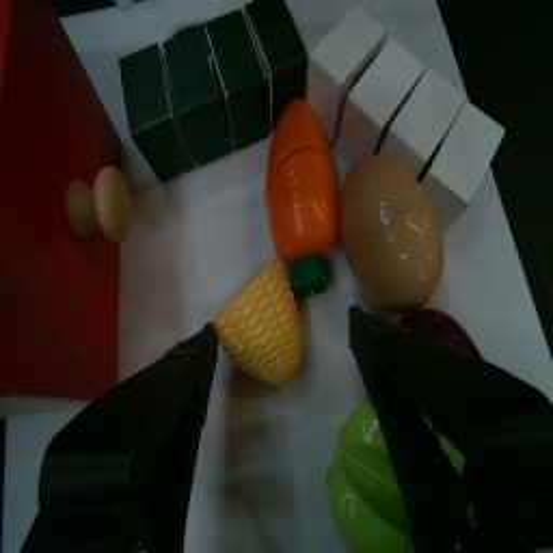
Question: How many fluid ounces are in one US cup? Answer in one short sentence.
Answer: There are 8 fluid ounces in one US cup.

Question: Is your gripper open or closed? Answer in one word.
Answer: Open

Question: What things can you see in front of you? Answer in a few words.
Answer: Toy carrot, corn, egg, green and white blocks, red box with a knob

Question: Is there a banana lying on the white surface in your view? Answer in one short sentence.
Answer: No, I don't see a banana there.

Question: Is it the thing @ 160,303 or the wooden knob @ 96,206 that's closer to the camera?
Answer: wooden knob

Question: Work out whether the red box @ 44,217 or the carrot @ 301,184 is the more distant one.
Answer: carrot

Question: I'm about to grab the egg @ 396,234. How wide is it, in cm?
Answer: 3.7

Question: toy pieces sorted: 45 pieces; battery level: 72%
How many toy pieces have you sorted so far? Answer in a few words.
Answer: 45 pieces

